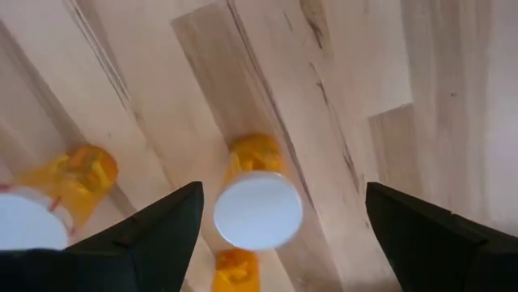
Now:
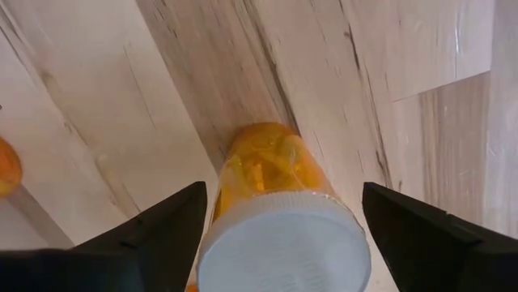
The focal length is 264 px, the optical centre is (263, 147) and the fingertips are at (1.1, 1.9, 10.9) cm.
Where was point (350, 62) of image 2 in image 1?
[320, 100]
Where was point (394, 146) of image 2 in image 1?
[356, 152]
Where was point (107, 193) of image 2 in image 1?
[168, 187]
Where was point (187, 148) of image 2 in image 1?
[219, 154]
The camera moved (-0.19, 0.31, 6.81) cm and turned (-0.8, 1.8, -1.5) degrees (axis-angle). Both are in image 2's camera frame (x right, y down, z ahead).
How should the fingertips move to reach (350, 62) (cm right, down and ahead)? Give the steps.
Match in image 1: (320, 100)
Lens distortion: small
With the camera's turn undone = (320, 100) rotated by (0.8, -1.8, 1.5) degrees = (313, 98)
Disparity in x = 313 - 350 = -37 px
Pixels from centre = 313 - 263 = 50 px
Depth = (focal length * move right - pixels from centre * move ahead) / disparity = (264 * (-0.19) - 50 * 6.81) / (-37) = (-50.16 - 340.5) / (-37) = -390.66 / (-37) = 10.6 cm
Right of the camera = (x - centre x) * depth / focal length = (350 - 263) * 10.6 / 264 = 3.5 cm
Down from the camera = (y - centre y) * depth / focal length = (62 - 147) * 10.6 / 264 = -3.4 cm
From the fingertips = (right, down, depth) - fingertips = (3.5, -3.4, 10.6) - (1.1, 1.9, 10.9) = (2.4, -5.3, -0.3) cm
If I closed now, would that point be between the fingertips? no
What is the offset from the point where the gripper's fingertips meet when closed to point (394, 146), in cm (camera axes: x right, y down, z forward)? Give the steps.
Match in image 1: (356, 152)
Lens distortion: small
With the camera's turn undone = (356, 152) rotated by (0.8, -1.8, 1.5) degrees = (347, 151)
Disparity in x = 347 - 394 = -47 px
Pixels from centre = 347 - 263 = 84 px
Depth = (focal length * move right - pixels from centre * move ahead) / disparity = (264 * (-0.19) - 84 * 6.81) / (-47) = (-50.16 - 572.04) / (-47) = -622.2 / (-47) = 13.2 cm
Right of the camera = (x - centre x) * depth / focal length = (394 - 263) * 13.2 / 264 = 6.5 cm
Down from the camera = (y - centre y) * depth / focal length = (146 - 147) * 13.2 / 264 = 0.0 cm
From the fingertips = (right, down, depth) - fingertips = (6.5, 0.0, 13.2) - (1.1, 1.9, 10.9) = (5.4, -1.9, 2.3) cm
If I closed now, would that point be between the fingertips? no
